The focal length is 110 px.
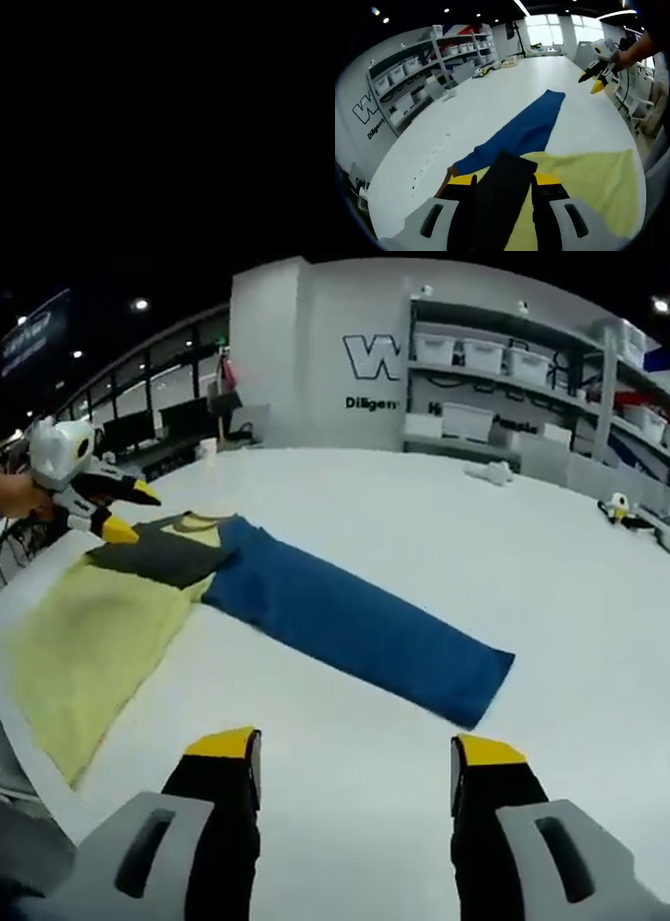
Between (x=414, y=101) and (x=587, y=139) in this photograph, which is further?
(x=414, y=101)

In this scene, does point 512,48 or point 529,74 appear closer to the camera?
point 529,74

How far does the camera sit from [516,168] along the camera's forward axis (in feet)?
0.671

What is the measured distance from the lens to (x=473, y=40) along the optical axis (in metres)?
2.566

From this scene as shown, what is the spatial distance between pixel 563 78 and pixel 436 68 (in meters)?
2.936

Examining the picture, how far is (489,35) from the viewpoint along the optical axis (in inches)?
137.59

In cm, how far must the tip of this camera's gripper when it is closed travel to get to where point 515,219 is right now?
10.0

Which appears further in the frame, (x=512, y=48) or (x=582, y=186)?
(x=512, y=48)

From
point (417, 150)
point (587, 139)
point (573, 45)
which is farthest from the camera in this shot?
point (573, 45)

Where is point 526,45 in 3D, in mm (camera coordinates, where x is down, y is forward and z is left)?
(-3885, 4296, -1071)

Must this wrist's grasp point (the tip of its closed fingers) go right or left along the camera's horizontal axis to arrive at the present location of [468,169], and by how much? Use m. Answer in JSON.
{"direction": "left", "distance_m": 0.080}

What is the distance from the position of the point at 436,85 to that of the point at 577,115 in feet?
7.303

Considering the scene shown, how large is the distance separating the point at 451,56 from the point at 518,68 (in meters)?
2.082

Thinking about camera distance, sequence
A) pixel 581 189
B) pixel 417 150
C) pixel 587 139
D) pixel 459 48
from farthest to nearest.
pixel 459 48
pixel 417 150
pixel 587 139
pixel 581 189

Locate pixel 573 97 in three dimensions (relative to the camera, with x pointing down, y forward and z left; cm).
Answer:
(-10.6, 35.4, -26.3)

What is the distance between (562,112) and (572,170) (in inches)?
7.62

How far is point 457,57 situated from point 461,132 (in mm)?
3553

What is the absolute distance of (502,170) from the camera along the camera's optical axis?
8.21 inches

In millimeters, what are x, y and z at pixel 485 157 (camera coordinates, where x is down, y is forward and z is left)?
(75, 244, 44)

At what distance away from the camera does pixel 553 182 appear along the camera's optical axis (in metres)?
0.083

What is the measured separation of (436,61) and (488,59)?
2.383 metres

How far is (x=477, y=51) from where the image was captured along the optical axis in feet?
9.219

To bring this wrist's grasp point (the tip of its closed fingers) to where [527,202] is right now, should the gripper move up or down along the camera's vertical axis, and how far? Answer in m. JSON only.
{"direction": "down", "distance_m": 0.076}

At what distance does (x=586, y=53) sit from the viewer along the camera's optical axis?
0.584 m

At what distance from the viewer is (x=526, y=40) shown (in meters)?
4.154

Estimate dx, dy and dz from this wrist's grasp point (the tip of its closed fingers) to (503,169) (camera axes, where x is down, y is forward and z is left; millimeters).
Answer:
(38, 85, 0)

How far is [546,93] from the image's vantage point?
1.377ft
